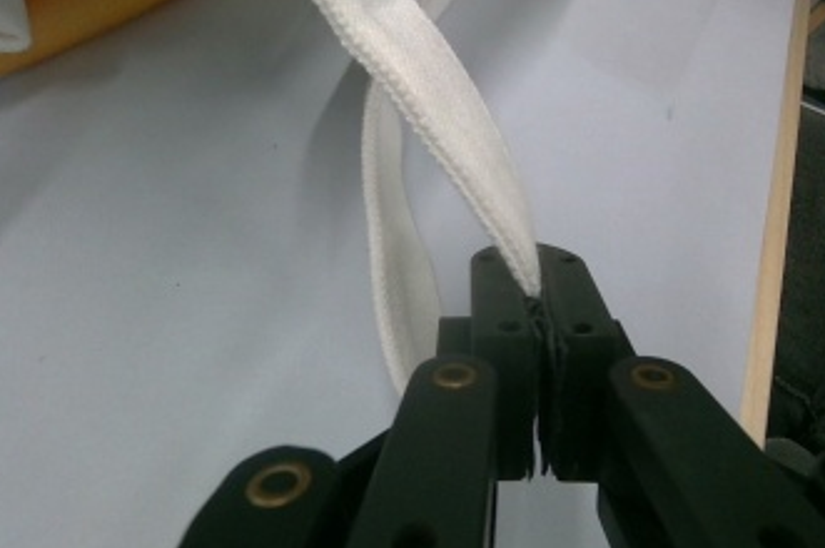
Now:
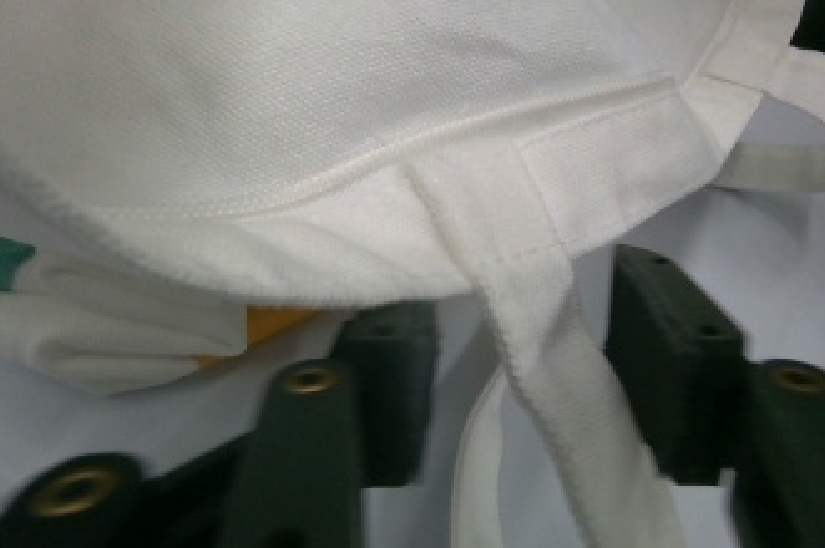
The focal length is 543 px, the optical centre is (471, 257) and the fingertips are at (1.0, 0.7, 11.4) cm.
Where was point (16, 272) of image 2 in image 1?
out of view
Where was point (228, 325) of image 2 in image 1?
out of view
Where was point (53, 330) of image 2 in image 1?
out of view
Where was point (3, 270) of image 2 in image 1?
out of view
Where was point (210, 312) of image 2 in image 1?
out of view
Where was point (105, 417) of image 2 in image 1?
out of view
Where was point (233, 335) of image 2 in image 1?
[5, 20]
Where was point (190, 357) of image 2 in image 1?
out of view
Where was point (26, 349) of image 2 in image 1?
out of view
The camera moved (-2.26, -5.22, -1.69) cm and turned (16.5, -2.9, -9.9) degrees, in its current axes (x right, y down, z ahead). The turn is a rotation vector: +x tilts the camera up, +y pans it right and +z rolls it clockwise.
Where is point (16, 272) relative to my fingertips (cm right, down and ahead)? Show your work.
Match in image 1: out of view, so can't triangulate
Depth by eye ≈ 13.8 cm
Right of the camera = (x - centre x) · depth / focal length = (16 - 471) · 13.8 / 543 = -11.6 cm
Down from the camera = (y - centre y) · depth / focal length = (272 - 257) · 13.8 / 543 = 0.4 cm
From the fingertips = (right, down, depth) - fingertips = (-11.6, 0.4, 13.8) - (1.0, 0.7, 11.4) = (-12.6, -0.3, 2.4) cm
If I closed now, would that point be between the fingertips? no
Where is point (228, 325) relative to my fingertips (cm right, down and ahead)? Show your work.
Match in image 1: out of view, so can't triangulate
Depth by eye ≈ 14.8 cm
Right of the camera = (x - centre x) · depth / focal length = (228 - 471) · 14.8 / 543 = -6.6 cm
Down from the camera = (y - centre y) · depth / focal length = (325 - 257) · 14.8 / 543 = 1.9 cm
From the fingertips = (right, down, depth) - fingertips = (-6.6, 1.9, 14.8) - (1.0, 0.7, 11.4) = (-7.6, 1.2, 3.4) cm
If I closed now, would that point be between the fingertips? no
